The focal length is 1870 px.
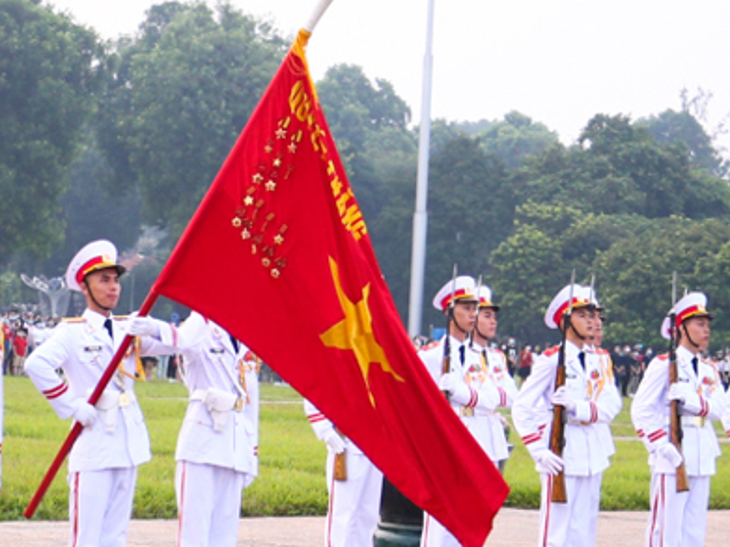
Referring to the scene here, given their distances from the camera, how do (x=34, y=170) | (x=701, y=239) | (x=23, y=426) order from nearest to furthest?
(x=23, y=426) → (x=701, y=239) → (x=34, y=170)

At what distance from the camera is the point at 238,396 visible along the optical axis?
31.6 ft

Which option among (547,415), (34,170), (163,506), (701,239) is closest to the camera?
(547,415)

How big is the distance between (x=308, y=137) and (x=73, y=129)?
69.1 metres

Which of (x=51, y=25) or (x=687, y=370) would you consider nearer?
(x=687, y=370)

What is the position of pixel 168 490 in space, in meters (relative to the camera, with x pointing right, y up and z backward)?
(-1.84, -2.04, -17.81)

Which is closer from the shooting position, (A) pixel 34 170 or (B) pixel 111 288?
(B) pixel 111 288

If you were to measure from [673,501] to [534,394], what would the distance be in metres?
1.08

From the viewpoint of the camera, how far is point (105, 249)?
9405mm

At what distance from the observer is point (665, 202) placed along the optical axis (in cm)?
7267

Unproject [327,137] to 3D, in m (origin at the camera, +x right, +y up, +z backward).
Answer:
(-0.18, 0.65, -8.88)

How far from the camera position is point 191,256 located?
8376 millimetres

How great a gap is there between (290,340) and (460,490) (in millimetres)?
1121

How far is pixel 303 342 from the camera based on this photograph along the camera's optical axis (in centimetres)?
856

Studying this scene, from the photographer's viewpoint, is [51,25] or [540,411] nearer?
[540,411]

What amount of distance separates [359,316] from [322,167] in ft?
2.41

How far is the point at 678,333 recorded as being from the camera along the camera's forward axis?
11651 millimetres

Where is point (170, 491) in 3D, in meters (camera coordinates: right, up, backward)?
(-1.82, -2.05, -17.74)

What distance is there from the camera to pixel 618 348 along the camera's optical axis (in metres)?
59.2

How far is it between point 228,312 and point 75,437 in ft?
3.54

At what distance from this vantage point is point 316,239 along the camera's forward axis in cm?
871

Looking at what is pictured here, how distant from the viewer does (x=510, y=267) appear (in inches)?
2560

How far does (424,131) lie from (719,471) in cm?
1264
